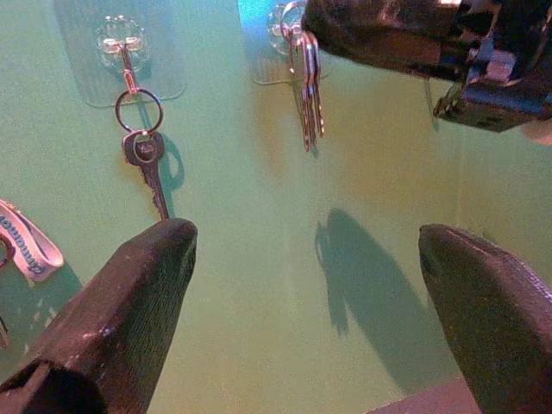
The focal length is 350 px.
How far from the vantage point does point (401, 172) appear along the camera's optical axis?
0.818ft

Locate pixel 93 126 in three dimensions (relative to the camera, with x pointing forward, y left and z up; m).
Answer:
(0.182, 0.096, 0.041)

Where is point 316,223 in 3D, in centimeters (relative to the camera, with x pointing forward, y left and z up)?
(24.3, -2.6, -1.2)

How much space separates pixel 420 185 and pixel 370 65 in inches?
5.30

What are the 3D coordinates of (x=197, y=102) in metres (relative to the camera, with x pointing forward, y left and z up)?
(0.194, 0.045, 0.057)

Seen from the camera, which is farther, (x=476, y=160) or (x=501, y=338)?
(x=476, y=160)

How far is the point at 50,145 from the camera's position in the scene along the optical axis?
179 millimetres

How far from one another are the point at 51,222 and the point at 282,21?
0.17m

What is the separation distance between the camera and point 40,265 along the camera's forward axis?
0.19 m

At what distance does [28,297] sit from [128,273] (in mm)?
175

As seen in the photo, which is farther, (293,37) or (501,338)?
(293,37)

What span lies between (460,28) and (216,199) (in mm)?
149

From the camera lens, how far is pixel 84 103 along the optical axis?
0.18 meters

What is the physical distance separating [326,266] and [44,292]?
0.18 metres

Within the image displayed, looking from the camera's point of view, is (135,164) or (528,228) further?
(528,228)

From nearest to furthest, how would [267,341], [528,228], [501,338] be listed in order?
[501,338]
[267,341]
[528,228]

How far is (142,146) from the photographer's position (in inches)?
7.31

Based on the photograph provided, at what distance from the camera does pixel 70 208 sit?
191 mm

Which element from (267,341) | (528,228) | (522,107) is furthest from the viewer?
(528,228)

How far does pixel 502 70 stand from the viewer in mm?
121

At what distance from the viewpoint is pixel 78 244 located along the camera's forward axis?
0.649 feet

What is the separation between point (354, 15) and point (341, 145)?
104mm

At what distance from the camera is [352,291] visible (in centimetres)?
27.3
